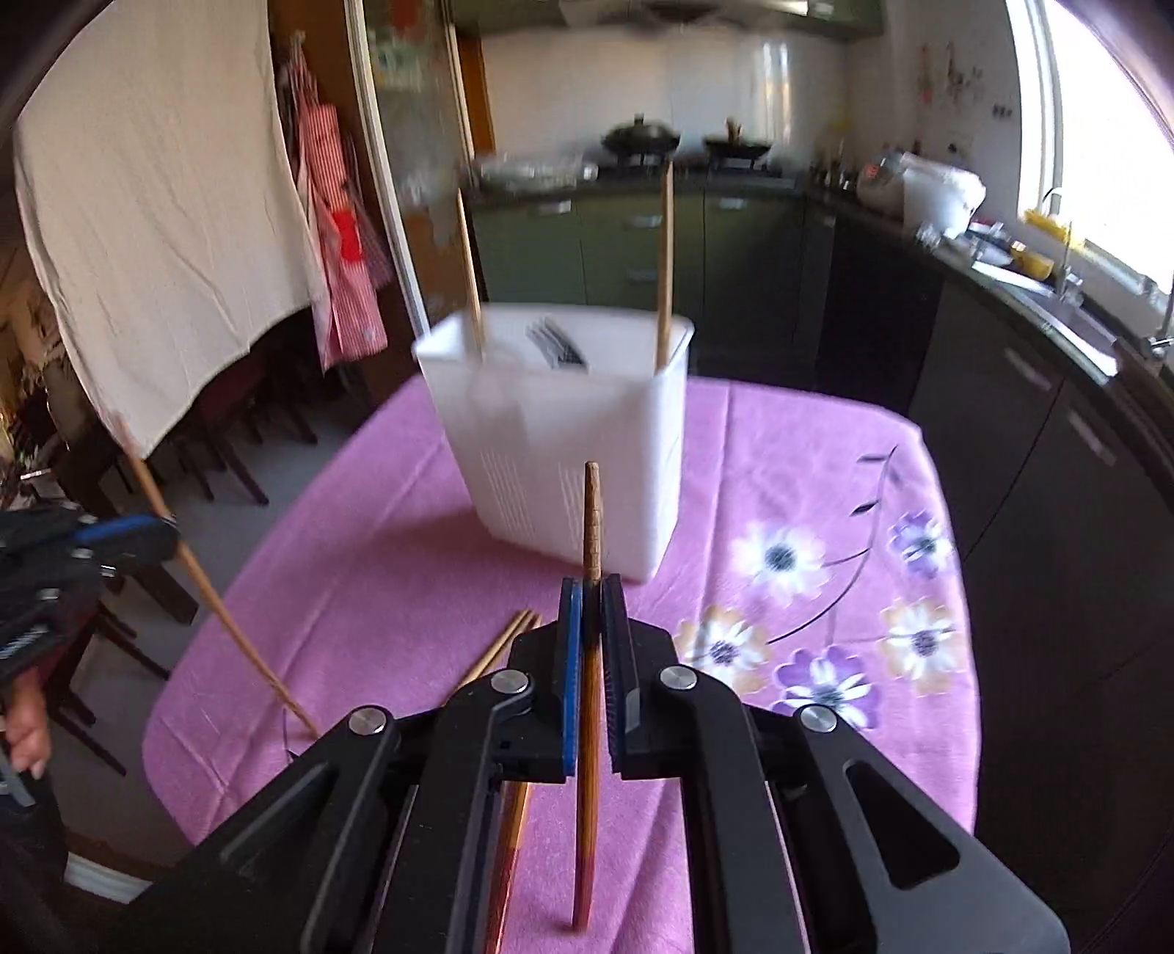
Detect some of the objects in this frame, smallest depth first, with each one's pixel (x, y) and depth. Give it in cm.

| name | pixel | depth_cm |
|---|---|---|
| white plastic bucket | [522, 431] | 23.5 |
| metal fork | [558, 350] | 25.0 |
| red striped apron | [349, 326] | 110.5 |
| wooden chair | [231, 397] | 134.5 |
| gas stove | [703, 166] | 155.4 |

